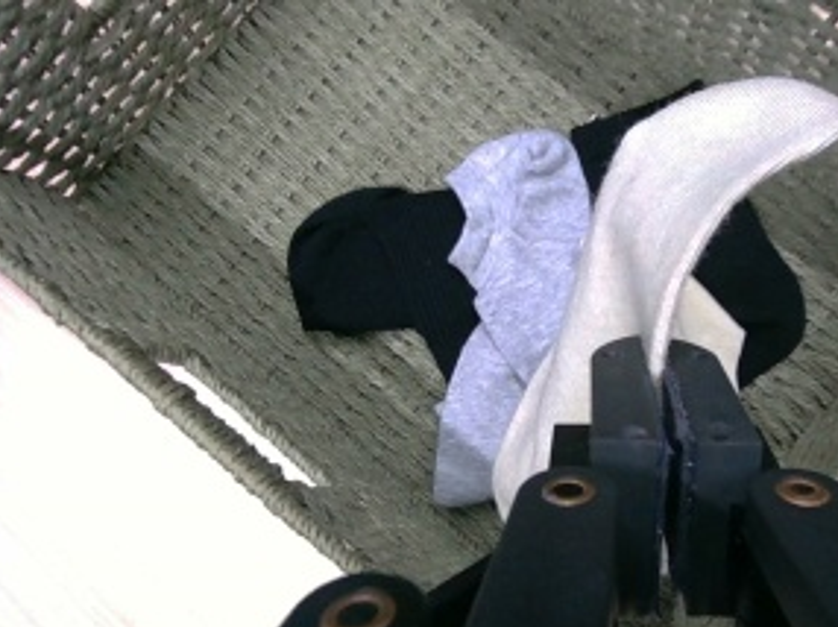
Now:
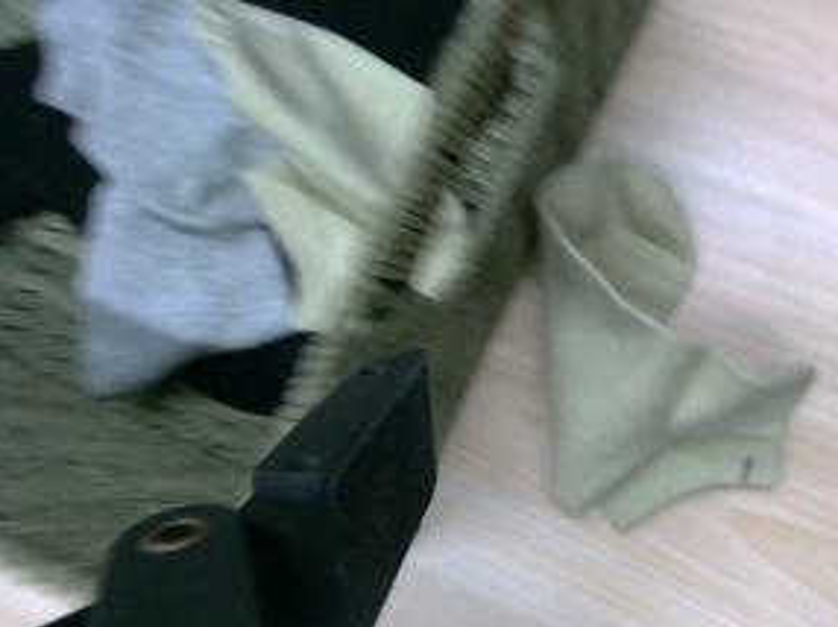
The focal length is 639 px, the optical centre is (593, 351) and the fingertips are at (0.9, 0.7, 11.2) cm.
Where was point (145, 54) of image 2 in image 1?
[532, 242]
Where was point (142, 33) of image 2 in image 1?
[531, 223]
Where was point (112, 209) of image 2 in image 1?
[493, 369]
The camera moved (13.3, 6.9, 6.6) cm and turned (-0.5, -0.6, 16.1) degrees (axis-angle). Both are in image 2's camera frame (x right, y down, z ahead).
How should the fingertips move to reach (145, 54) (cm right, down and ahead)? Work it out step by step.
Same point in image 1: (532, 242)
Lens distortion: small
Without the rotation = (532, 242) rotated by (0.5, 0.6, -16.1) degrees = (510, 257)
Parallax in x = 510 - 145 = 365 px
Pixels from centre = 510 - 593 = -83 px
Depth = (focal length * move right - pixels from centre * move ahead) / parallax = (639 * 13.3 - (-83) * 6.6) / 365 = (8498.7 - (-547.8)) / 365 = 9046.5 / 365 = 24.8 cm
Right of the camera ≈ -17.6 cm
Down from the camera ≈ -11.7 cm
From the fingertips = (right, down, depth) - fingertips = (-17.6, -11.7, 24.8) - (0.9, 0.7, 11.2) = (-18.5, -12.4, 13.6) cm
Between the fingers? no
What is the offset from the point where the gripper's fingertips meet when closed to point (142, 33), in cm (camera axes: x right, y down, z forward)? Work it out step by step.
Same point in image 1: (531, 223)
Lens distortion: small
Without the rotation = (531, 223) rotated by (0.5, 0.6, -16.1) degrees = (504, 239)
Parallax in x = 504 - 142 = 362 px
Pixels from centre = 504 - 593 = -89 px
Depth = (focal length * move right - pixels from centre * move ahead) / parallax = (639 * 13.3 - (-89) * 6.6) / 362 = (8498.7 - (-587.4)) / 362 = 9086.1 / 362 = 25.1 cm
Right of the camera ≈ -17.9 cm
Down from the camera ≈ -12.6 cm
From the fingertips = (right, down, depth) - fingertips = (-17.9, -12.6, 25.1) - (0.9, 0.7, 11.2) = (-18.8, -13.3, 13.9) cm
Between the fingers? no
